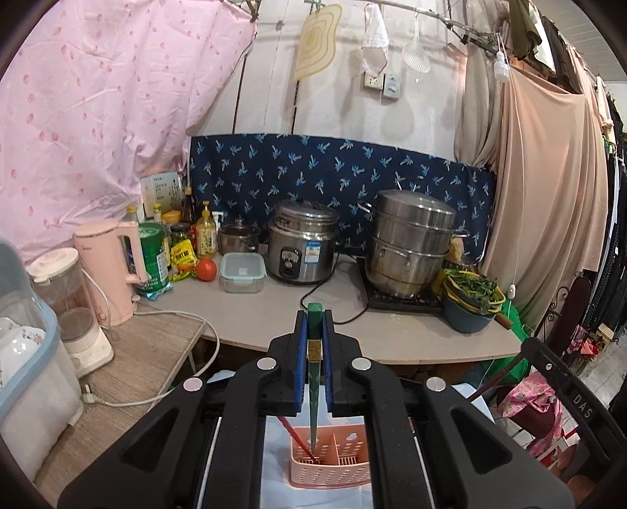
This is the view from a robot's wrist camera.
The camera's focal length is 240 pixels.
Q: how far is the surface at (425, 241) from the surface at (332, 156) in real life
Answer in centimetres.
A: It comes to 52.0 cm.
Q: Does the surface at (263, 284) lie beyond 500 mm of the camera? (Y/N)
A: Y
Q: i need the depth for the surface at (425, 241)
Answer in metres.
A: The camera is 0.655 m from the surface at (425, 241).
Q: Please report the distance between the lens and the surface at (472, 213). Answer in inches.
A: The depth is 35.4 in.
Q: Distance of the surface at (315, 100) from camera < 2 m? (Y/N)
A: Y
